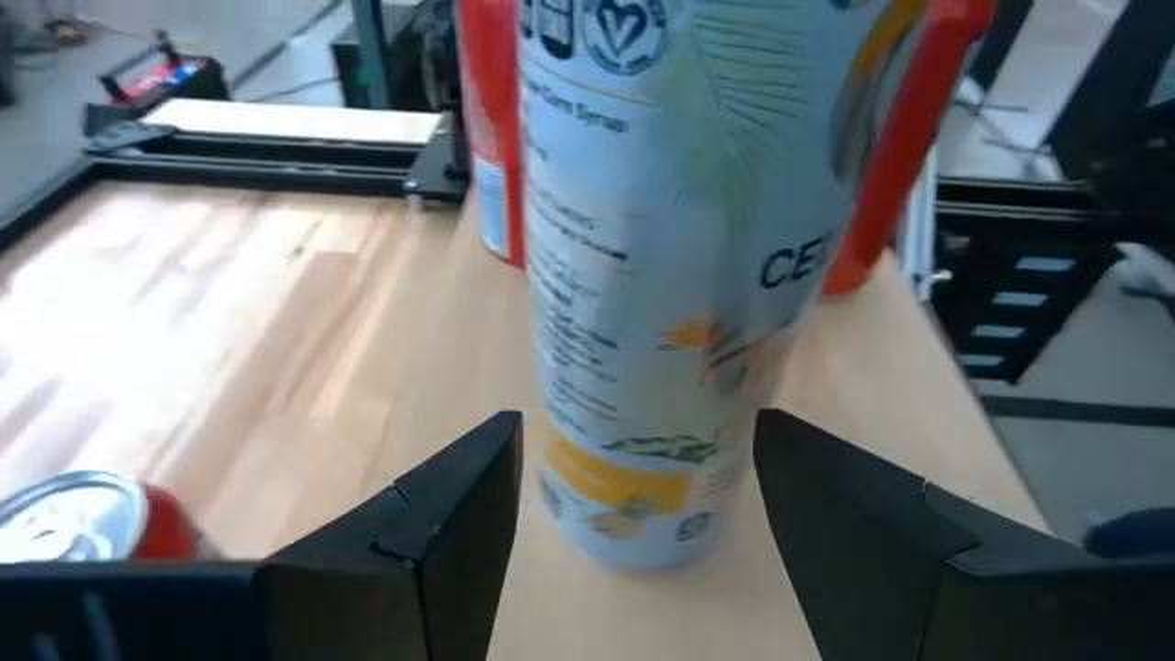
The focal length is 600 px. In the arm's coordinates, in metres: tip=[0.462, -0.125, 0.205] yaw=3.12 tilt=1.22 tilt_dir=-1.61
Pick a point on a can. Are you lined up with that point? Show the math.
Can: pixel (87, 516)
Going straight down, the gripper lands at: (646, 439)
Error right in the picture ~ -0.168 m
Error up in the picture ~ 0.034 m (measured parallel to the ground, though from here the point appears below the landing spot)
Picture right, in the arm's axes = (cos(yaw), sin(yaw)) = (cos(3.12), sin(3.12)) = (-1.000, 0.022)
Picture up, in the arm's axes = (-sin(yaw), cos(yaw)) = (-0.022, -1.000)
Move = error right * picture right + error up * picture up = -0.168 * (-1.000, 0.022) + 0.034 * (-0.022, -1.000) = (0.167, -0.038) m
New position = tip + move = (0.462, -0.125) + (0.167, -0.038) = (0.629, -0.163) m
Distance to move = sqrt(0.167**2 + (-0.038)**2) = 0.171 m
Lined up (within 0.02 m)? 0.171 >= 0.02, so no
